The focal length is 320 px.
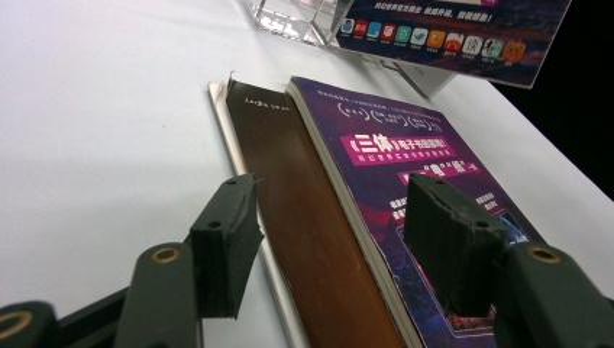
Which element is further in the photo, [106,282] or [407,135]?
[407,135]

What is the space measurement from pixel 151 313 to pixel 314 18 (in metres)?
0.342

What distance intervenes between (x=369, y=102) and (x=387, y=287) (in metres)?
0.162

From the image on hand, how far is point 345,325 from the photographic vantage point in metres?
0.127

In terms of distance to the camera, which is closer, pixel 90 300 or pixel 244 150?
pixel 90 300

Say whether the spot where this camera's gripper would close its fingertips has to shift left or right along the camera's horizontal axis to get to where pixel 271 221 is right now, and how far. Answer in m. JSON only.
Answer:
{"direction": "left", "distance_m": 0.026}

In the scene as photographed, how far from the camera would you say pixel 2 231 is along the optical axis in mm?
100

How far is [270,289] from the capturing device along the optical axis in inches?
5.07

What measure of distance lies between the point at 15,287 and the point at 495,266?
132mm

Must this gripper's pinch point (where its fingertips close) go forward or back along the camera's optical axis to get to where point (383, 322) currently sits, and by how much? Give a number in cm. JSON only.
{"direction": "forward", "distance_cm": 2.3}

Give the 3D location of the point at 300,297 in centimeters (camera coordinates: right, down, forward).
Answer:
(-0.3, 5.0, 12.6)

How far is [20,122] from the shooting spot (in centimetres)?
12.6

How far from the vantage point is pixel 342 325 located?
0.127 m

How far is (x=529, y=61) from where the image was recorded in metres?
0.243

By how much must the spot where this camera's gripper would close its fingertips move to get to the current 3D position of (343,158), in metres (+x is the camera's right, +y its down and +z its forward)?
(0.013, -0.017, 0.076)

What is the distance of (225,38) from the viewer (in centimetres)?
24.3

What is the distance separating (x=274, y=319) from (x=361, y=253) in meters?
0.056

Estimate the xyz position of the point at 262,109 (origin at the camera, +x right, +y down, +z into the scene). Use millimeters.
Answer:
(-27, -40, 194)

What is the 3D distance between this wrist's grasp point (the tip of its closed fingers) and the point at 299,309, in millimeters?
48

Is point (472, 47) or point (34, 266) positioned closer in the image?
point (34, 266)

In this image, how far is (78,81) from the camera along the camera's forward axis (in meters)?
0.152

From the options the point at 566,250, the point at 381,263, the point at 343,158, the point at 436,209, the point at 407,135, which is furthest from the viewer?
the point at 566,250

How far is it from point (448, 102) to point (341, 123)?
0.244 m

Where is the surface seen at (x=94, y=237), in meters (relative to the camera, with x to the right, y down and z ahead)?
(-0.076, 0.023, 0.112)

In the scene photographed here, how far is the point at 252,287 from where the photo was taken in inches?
4.96

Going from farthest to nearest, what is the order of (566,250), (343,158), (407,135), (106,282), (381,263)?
(566,250) > (407,135) > (343,158) > (381,263) > (106,282)

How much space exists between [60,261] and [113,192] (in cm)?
3.2
